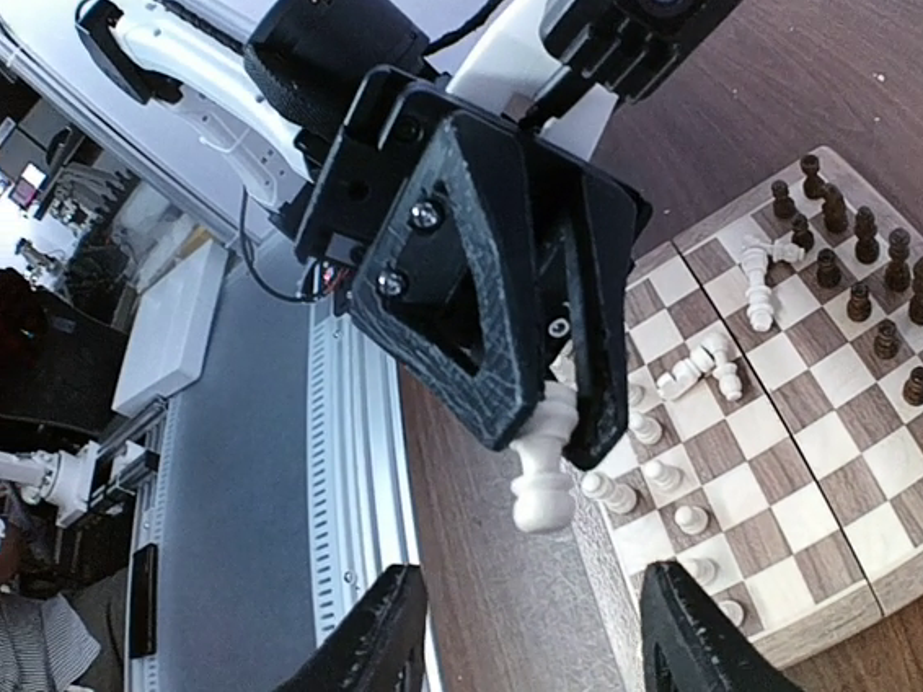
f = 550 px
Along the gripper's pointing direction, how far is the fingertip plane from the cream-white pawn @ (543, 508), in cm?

0.8 cm in the pointing direction.

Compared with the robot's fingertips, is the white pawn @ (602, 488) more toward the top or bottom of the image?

The white pawn @ (602, 488) is closer to the top edge than the robot's fingertips.

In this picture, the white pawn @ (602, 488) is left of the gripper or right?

For the white pawn @ (602, 488), it's right.

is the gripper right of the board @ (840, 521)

no

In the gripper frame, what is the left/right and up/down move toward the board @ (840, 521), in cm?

To center the board @ (840, 521) on the tool axis, the gripper moves 16.3 cm to the right and 11.7 cm down.

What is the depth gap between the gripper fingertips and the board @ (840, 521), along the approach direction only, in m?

Approx. 0.112 m.

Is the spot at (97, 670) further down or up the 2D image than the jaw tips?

The spot at (97, 670) is further down in the 2D image.

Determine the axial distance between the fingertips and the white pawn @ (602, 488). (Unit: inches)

The white pawn @ (602, 488): 7.3 in.

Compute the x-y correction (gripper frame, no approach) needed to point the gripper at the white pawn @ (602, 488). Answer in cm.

Go 4.5 cm to the right and 14.9 cm down.

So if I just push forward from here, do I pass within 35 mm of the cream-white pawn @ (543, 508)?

yes

